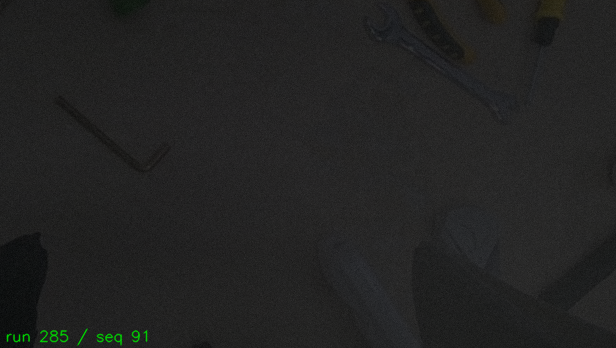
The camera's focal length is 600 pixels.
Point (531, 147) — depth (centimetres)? 44.7cm
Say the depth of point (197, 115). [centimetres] 33.0cm
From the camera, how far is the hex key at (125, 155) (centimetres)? 30.9cm
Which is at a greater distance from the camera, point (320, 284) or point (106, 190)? point (320, 284)
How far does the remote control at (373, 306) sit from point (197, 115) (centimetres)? 14.4cm
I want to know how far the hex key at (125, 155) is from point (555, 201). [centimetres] 31.8cm
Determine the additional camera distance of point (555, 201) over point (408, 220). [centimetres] 6.1cm
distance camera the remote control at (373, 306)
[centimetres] 34.0cm
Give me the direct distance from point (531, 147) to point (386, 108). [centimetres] 12.9cm
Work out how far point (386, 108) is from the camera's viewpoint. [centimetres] 38.8cm
